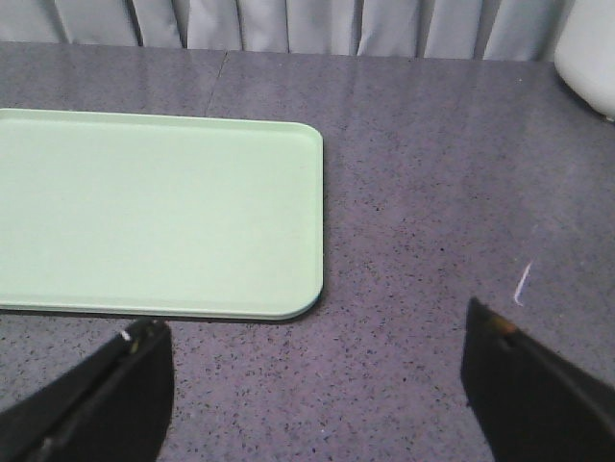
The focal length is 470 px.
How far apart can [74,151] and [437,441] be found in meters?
0.412

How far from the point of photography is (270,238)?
39.4 centimetres

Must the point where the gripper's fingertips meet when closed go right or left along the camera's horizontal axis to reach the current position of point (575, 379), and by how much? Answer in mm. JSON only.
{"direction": "right", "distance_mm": 43}

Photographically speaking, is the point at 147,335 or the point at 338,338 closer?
the point at 147,335

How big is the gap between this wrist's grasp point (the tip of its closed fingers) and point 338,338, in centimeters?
21.6

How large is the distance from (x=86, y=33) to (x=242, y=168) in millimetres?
412

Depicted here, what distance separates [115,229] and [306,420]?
22.2 centimetres

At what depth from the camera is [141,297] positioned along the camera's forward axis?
34.2 centimetres

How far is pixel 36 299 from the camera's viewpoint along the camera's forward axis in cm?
33.6

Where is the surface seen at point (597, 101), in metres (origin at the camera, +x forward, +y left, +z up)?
(0.555, -0.340, 0.137)

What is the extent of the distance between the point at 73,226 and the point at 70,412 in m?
0.354

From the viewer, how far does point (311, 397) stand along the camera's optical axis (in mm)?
292

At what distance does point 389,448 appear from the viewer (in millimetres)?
272

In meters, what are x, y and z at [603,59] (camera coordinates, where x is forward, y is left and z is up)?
(0.533, -0.335, 0.179)

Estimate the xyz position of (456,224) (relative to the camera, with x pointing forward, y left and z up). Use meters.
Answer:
(0.419, -0.134, -0.004)

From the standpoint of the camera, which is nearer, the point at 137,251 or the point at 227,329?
the point at 227,329

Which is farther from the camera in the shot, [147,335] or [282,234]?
[282,234]

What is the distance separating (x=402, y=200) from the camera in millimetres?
441

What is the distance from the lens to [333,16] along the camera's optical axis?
0.665 metres

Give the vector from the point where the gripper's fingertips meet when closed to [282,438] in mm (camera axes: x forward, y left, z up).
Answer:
(157, 15, -93)

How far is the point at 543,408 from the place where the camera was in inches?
3.15

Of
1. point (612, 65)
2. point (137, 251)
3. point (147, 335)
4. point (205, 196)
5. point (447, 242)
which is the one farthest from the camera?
point (612, 65)

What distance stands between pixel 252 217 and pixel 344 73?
12.56 inches

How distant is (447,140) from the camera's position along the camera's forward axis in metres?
0.526

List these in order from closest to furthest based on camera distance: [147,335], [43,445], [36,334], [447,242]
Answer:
[43,445]
[147,335]
[36,334]
[447,242]

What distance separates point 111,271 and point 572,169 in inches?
17.67

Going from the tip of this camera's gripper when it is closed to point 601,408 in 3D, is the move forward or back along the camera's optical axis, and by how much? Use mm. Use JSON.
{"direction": "back", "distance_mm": 45}
